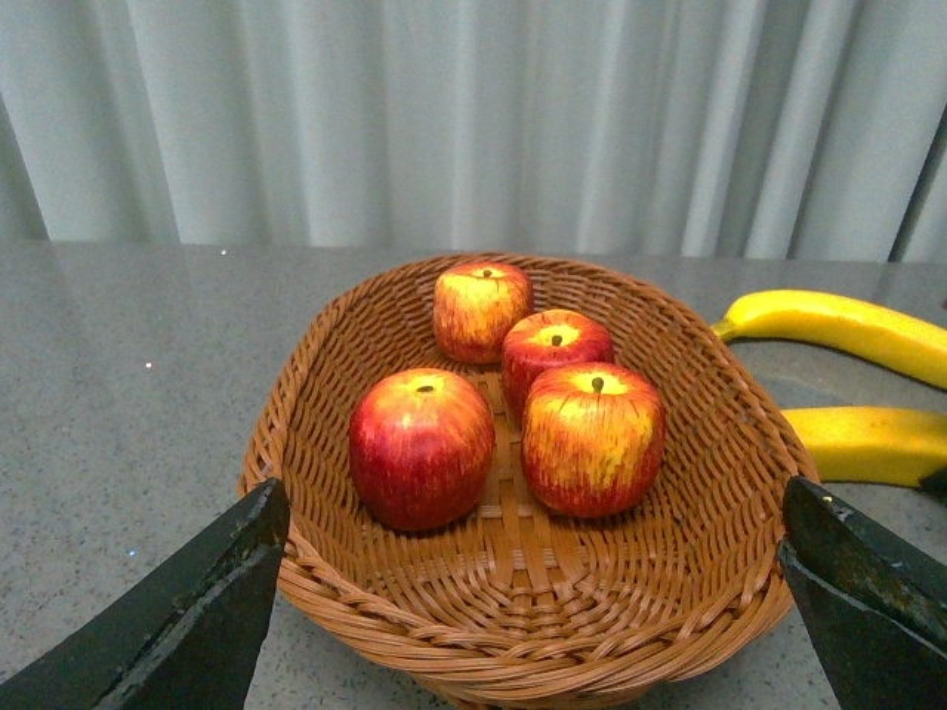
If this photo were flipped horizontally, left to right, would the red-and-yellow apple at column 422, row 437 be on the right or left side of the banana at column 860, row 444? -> Right
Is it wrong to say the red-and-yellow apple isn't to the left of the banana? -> Yes
